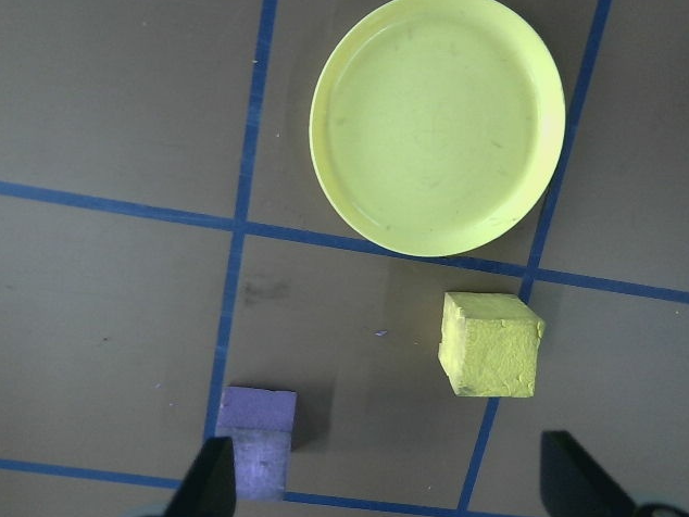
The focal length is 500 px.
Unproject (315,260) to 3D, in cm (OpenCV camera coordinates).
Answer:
(-2.3, 0.1, 39.5)

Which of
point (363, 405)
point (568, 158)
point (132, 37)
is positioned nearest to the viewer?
point (132, 37)

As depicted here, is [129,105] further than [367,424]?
No

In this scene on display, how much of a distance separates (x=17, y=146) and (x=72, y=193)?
1.91 inches

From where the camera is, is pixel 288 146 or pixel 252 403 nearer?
pixel 288 146

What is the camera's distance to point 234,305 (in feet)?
1.317

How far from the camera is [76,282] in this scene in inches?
15.37

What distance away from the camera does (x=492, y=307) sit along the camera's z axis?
37.3 centimetres

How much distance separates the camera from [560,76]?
369mm

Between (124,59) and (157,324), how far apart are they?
0.199m

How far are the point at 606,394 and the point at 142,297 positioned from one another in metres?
0.403

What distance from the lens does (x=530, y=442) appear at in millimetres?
449

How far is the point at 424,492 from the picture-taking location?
456 millimetres

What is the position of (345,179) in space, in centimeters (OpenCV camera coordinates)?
(0.0, -5.8, 36.9)

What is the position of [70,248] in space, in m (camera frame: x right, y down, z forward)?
(-0.209, -0.008, 0.383)

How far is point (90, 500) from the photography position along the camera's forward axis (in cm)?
44.3

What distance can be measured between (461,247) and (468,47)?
143 mm

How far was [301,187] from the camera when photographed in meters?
0.380

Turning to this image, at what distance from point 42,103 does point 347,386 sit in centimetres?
31.4

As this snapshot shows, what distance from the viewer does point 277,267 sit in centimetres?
39.5

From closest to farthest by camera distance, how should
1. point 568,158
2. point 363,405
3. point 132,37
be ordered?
point 132,37
point 568,158
point 363,405

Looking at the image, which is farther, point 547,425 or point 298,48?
point 547,425

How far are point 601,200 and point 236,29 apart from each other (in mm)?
305
